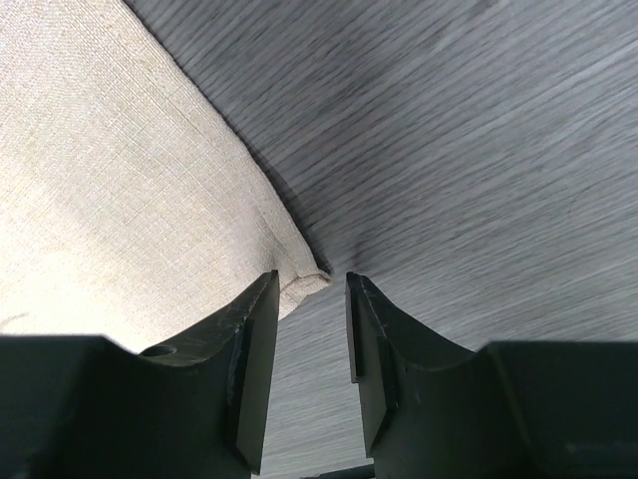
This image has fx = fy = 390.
depth from camera for pixel x=187, y=23
(Unit: meters) No need to be exact.

0.12 m

How much more remote from the camera is pixel x=117, y=57 than pixel x=238, y=310? (Unit: meters) No need to be exact.

0.02 m

In this photo, does pixel x=365, y=43 lie less than 0.07 m from the point the shot was taken from?

no

